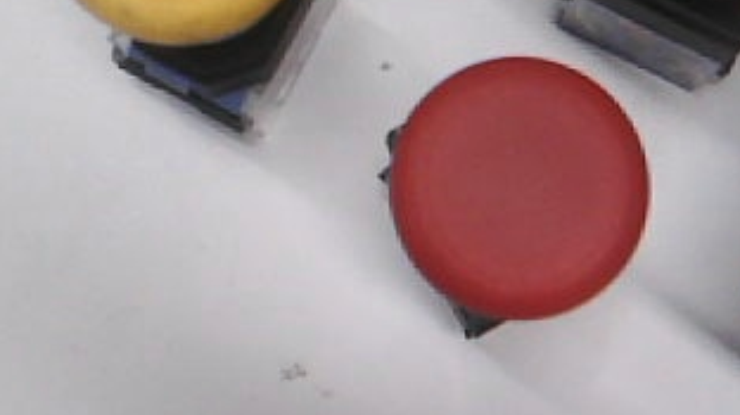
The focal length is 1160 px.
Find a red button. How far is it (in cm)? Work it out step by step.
Pixel: (518, 174)
Opposite edges: (427, 96), (610, 279)
Apparent size = sqrt((610 - 427)^2 + (279 - 96)^2) = 259 px
Actual size: about 3.7 cm
Depth = focal length * actual size / apparent size = 1160 * 3.7 / 259 = 16.6 cm
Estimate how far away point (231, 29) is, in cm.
16.8
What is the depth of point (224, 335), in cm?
23.6
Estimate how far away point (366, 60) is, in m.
0.241
